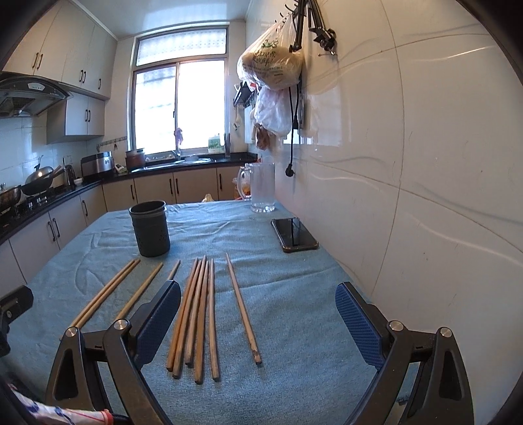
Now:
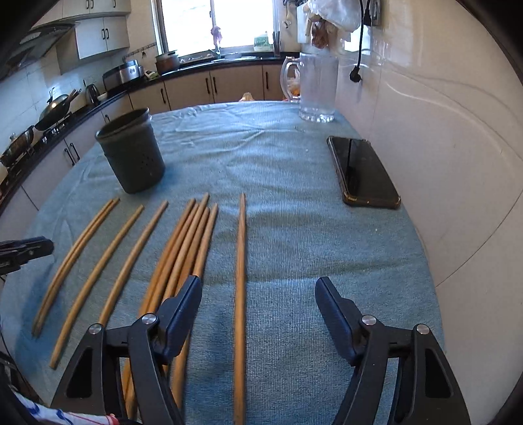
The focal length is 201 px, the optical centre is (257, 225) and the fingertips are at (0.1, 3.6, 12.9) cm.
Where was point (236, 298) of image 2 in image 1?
[236, 294]
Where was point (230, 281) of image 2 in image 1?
[230, 289]
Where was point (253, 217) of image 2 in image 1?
[235, 263]
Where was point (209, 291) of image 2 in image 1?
[219, 294]
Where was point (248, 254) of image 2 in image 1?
[236, 278]
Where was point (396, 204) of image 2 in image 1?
[315, 246]
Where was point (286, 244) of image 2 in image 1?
[255, 272]
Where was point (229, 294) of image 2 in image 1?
[230, 294]
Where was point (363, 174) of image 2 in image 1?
[294, 235]
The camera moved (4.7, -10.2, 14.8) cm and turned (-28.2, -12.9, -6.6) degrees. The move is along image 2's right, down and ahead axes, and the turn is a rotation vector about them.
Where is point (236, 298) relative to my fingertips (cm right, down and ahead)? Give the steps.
In image 1: (236, 294)
Lens distortion: small
Without the rotation = (236, 294) rotated by (28.2, 12.9, 6.6) degrees = (280, 192)
Parallax in y = 192 − 298 = -106 px
Pixels from centre = 192 − 225 = -33 px
Depth = (focal length × move down − pixels from centre × move ahead) ÷ parallax = (201 × (-10.2) − (-33) × 14.8) ÷ (-106) = (-2050.2 − (-488.4)) ÷ (-106) = -1561.8 ÷ (-106) = 14.7 cm
Right of the camera ≈ -1.7 cm
Down from the camera ≈ 5.6 cm
Offset = (right, down, depth) − fingertips = (-1.7, 5.6, 14.7) − (0.1, 3.6, 12.9) = (-1.8, 2.0, 1.8) cm
Is that point where the fingertips would close? no
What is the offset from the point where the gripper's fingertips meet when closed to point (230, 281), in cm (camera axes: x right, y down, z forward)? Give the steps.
In image 1: (230, 289)
Lens distortion: small
Without the rotation = (230, 289) rotated by (28.2, 12.9, 6.6) degrees = (275, 187)
Parallax in y = 187 − 281 = -94 px
Pixels from centre = 187 − 225 = -38 px
Depth = (focal length × move down − pixels from centre × move ahead) ÷ parallax = (201 × (-10.2) − (-38) × 14.8) ÷ (-94) = (-2050.2 − (-562.4)) ÷ (-94) = -1487.8 ÷ (-94) = 15.8 cm
Right of the camera ≈ -2.2 cm
Down from the camera ≈ 4.6 cm
Offset = (right, down, depth) − fingertips = (-2.2, 4.6, 15.8) − (0.1, 3.6, 12.9) = (-2.3, 1.0, 2.9) cm
Is that point where the fingertips would close? no
